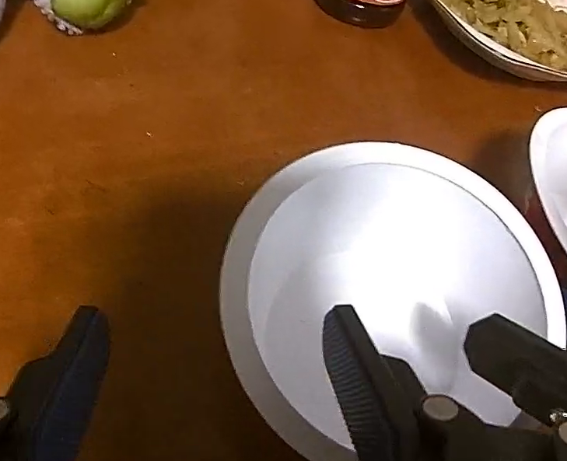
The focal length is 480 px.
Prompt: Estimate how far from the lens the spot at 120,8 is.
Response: 23.6 centimetres.

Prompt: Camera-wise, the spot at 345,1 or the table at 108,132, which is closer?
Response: The table at 108,132.

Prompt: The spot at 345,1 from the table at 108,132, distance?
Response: 16.8 centimetres.

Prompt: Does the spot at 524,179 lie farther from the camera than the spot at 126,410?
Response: Yep.

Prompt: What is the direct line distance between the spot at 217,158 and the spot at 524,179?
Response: 16.7 centimetres.

